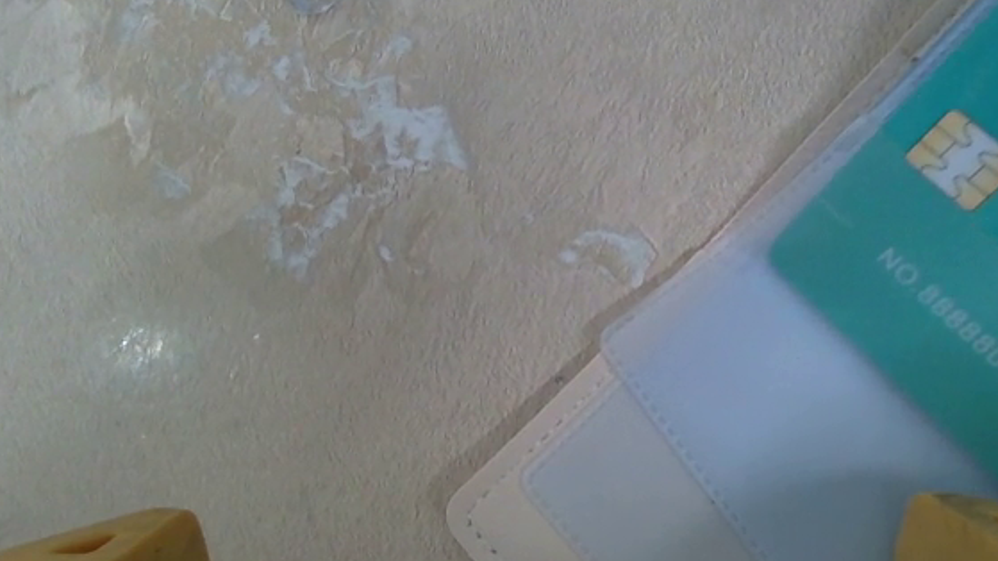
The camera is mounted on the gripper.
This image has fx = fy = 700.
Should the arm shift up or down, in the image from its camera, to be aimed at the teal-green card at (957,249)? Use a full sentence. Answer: In my own camera frame, to point at the teal-green card at (957,249) I have to go up.
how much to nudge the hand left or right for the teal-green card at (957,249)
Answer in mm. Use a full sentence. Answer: The off-center distance of the teal-green card at (957,249) from the gripper centerline is 57 millimeters right.
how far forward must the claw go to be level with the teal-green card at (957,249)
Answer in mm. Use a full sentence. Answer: To be level with the teal-green card at (957,249), the gripper must still advance 19 millimeters.
